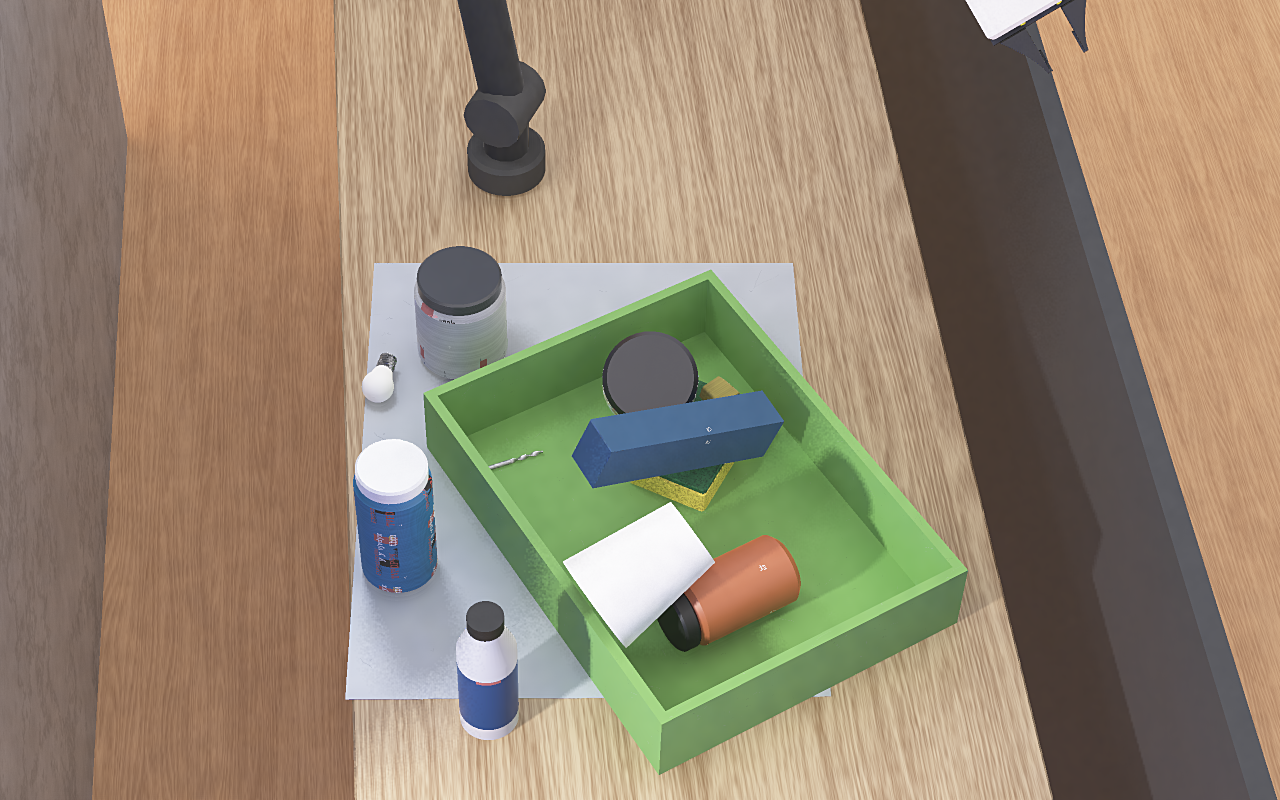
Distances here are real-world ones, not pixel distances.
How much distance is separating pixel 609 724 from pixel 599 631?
86mm

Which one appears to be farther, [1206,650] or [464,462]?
[464,462]

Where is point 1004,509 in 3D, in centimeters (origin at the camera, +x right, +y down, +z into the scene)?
(37.6, 11.3, 251.5)

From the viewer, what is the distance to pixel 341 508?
10.633 ft

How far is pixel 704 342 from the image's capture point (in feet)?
7.50

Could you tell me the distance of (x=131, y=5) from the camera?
12.771 feet

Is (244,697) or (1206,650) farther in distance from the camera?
(244,697)

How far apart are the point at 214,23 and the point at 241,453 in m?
0.89

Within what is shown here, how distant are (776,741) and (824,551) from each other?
0.655 ft

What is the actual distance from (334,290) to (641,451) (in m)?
1.53

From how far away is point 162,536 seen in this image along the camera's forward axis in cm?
320.4

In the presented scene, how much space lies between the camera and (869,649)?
203.2 centimetres

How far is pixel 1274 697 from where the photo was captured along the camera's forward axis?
3.08m

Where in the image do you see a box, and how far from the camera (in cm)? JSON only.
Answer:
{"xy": [676, 438], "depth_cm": 206.1}

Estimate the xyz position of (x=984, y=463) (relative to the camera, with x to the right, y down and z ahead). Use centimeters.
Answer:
(36.7, 6.8, 259.5)

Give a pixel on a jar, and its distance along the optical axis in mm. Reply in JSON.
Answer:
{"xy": [460, 311], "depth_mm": 2180}

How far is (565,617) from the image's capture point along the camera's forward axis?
2.04 meters

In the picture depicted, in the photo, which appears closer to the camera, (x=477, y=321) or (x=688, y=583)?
(x=688, y=583)

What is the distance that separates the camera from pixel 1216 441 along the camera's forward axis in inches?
131.97
